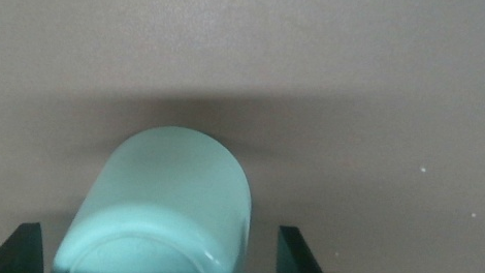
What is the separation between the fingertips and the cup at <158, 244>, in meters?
0.06
